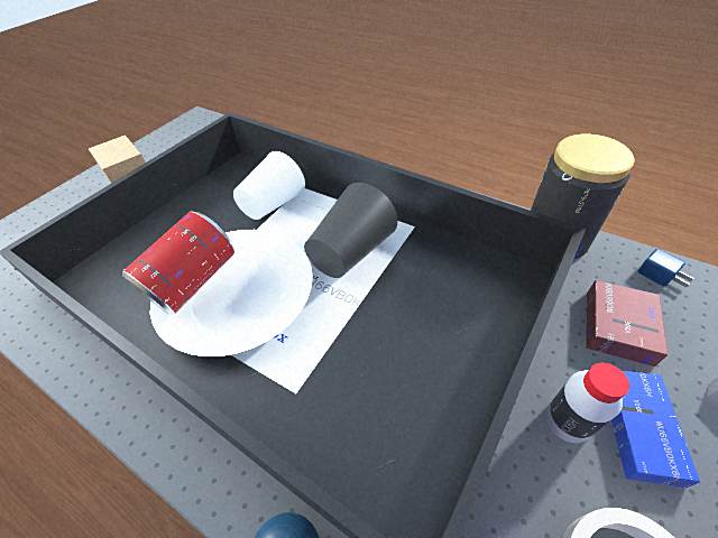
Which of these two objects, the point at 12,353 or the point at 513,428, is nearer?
the point at 513,428

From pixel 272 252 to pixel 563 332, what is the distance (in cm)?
38.5

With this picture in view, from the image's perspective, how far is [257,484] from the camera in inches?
14.44

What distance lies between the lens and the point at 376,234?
19.57 inches

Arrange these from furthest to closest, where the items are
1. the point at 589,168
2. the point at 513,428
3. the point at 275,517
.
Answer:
the point at 589,168, the point at 513,428, the point at 275,517

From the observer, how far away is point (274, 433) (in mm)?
394

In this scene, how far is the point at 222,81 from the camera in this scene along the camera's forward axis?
2.454 metres

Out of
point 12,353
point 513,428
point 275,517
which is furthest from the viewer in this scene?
point 12,353

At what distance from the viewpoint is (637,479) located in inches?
13.77

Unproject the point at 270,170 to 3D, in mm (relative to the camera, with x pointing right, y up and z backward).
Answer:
(-130, 145, -573)

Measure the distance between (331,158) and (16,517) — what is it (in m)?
1.121

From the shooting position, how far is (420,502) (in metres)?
0.348

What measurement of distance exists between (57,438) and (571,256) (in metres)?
1.285

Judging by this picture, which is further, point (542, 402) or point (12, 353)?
point (12, 353)

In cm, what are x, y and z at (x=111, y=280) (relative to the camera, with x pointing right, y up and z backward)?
(-34.4, -1.6, -54.1)

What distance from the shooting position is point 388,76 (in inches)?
93.58

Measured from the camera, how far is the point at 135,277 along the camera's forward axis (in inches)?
16.53

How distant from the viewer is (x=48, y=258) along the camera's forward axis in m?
0.529

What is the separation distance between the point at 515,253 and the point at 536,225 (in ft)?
0.193

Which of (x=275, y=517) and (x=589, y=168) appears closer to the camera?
(x=275, y=517)

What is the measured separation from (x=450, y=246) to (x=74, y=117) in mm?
2578

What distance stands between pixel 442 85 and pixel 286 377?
2254mm

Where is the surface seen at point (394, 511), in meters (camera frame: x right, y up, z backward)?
(0.031, -0.215, -0.345)
